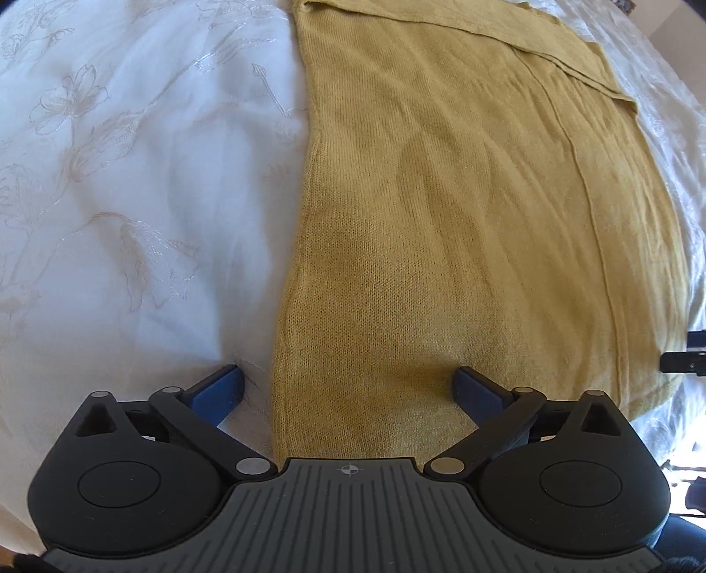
Check whether the distance from the camera to the white embroidered bedspread located at (133, 176) is below 6.5 centimeters.
(A) Yes (B) No
B
Could you estimate how far the mustard-yellow knit garment located at (463, 212) is from the camera?
(A) 10.4 centimeters (B) 38.4 centimeters (C) 16.0 centimeters (D) 24.8 centimeters
C
Please determine how far apart the white embroidered bedspread located at (133, 176) and pixel (607, 210) are.
(A) 7.1 centimeters (B) 31.6 centimeters (C) 15.0 centimeters (D) 66.7 centimeters
B
between pixel (607, 210) and pixel (483, 444) which is further from camera
(A) pixel (483, 444) (B) pixel (607, 210)
B
In terms of distance from the camera, by what margin does pixel (140, 116) exceed pixel (134, 359)?
(A) 2.3 centimeters (B) 4.8 centimeters
A
Work out how far the mustard-yellow knit garment located at (463, 212) is from pixel (437, 297).
(A) 13.9 centimeters (B) 5.1 centimeters (C) 8.4 centimeters
B
Need to know the nearer one: pixel (395, 104) or pixel (199, 282).
(A) pixel (199, 282) (B) pixel (395, 104)
A
what is distance of pixel (437, 297) to the camera
(A) 14.4 centimeters (B) 8.3 centimeters
A
